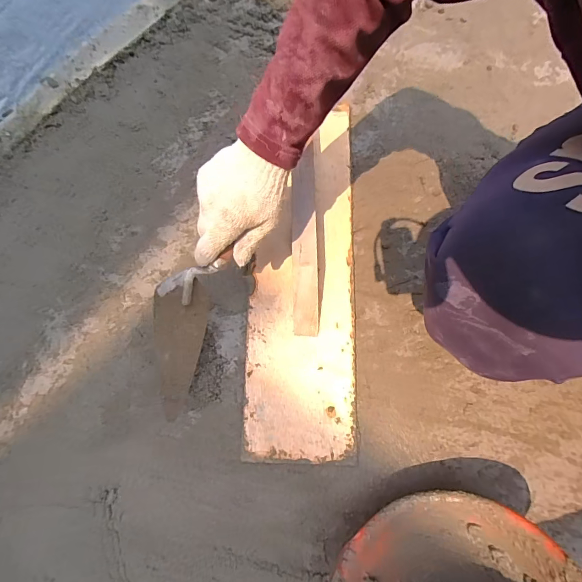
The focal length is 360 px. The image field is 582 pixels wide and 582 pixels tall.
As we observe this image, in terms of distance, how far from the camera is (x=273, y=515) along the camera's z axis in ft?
1.525

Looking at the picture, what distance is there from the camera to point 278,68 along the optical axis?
0.327m

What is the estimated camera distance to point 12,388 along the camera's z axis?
1.688ft

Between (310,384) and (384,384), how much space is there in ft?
0.343

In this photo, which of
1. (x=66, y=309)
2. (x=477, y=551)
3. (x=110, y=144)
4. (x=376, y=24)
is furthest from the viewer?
(x=110, y=144)

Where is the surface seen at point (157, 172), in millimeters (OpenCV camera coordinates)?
(-215, -192, 600)

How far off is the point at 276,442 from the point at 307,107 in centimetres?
39.9

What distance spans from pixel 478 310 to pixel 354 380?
0.328m

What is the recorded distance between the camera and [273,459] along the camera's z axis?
47.5 centimetres

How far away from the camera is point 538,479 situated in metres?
0.468

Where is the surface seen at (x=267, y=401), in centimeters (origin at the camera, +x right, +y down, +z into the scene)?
(-3.1, 15.2, 49.5)

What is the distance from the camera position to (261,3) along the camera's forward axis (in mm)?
703

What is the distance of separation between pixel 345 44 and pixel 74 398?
0.534 m

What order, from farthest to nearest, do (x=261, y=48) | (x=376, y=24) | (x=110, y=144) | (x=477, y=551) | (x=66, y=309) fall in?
(x=261, y=48) > (x=110, y=144) > (x=66, y=309) > (x=477, y=551) > (x=376, y=24)

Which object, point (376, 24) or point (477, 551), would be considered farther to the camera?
point (477, 551)

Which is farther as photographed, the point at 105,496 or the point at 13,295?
the point at 13,295

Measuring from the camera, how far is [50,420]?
0.501m

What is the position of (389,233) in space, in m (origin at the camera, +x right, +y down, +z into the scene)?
(0.157, -0.090, 0.566)

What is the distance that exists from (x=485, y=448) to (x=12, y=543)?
24.36 inches

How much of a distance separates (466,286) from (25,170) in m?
0.678

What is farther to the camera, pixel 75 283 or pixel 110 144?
pixel 110 144

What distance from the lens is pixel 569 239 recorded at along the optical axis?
16.5cm

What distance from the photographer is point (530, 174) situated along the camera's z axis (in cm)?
20.4
